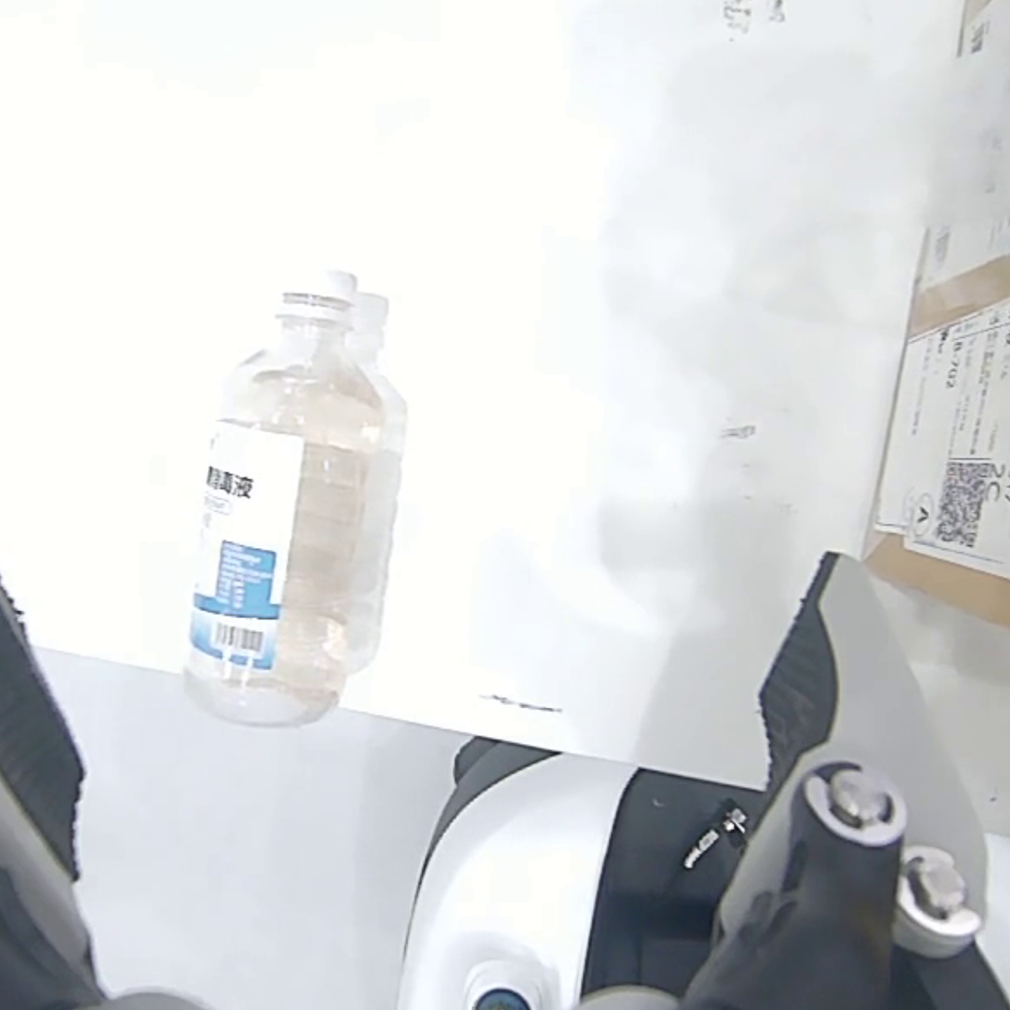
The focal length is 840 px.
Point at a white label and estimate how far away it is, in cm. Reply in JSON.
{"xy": [249, 465], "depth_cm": 31.2}
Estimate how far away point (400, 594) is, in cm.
37.2
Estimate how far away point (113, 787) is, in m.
1.053
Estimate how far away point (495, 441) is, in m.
0.357
